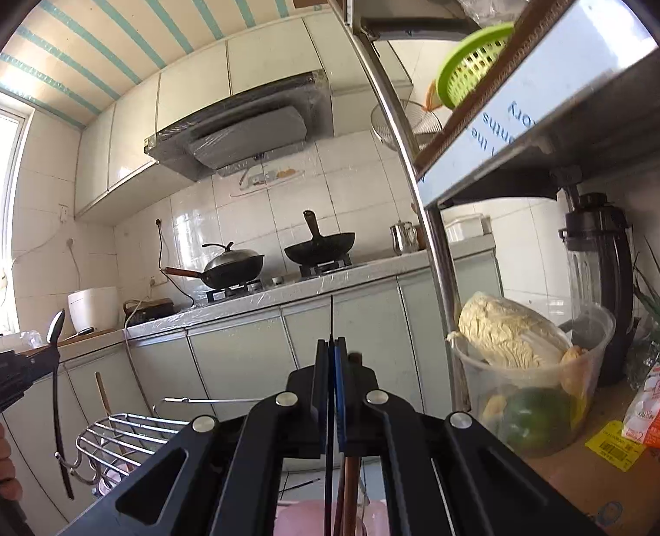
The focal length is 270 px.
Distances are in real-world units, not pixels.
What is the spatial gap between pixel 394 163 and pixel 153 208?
5.084 feet

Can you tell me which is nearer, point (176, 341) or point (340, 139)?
point (176, 341)

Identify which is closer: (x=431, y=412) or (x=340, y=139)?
(x=431, y=412)

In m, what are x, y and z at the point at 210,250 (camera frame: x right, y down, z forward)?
(-0.698, -0.109, 1.454)

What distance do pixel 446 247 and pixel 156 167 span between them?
1393 millimetres

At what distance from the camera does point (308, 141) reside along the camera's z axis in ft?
4.652

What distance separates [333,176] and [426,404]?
1204mm

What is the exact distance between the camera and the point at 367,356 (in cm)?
84.2

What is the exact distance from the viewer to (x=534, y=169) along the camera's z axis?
35.1cm

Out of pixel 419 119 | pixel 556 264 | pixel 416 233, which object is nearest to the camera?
pixel 419 119

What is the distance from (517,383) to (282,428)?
33.9cm

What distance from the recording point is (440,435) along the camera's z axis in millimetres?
65

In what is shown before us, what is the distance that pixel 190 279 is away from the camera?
4.820 ft

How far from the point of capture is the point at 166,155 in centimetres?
108.5

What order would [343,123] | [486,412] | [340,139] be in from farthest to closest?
[340,139], [343,123], [486,412]

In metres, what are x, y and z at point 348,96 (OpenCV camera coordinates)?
(0.080, -0.786, 1.043)

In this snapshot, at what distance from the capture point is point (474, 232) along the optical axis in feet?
2.663

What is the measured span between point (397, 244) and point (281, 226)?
64.0 centimetres

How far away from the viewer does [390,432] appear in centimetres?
6.2

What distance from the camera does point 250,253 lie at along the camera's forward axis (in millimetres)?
1163

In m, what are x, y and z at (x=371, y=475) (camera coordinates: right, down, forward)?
(0.157, 0.787, 0.783)

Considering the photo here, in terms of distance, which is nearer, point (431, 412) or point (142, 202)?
point (431, 412)

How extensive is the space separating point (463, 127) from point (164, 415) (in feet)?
4.428
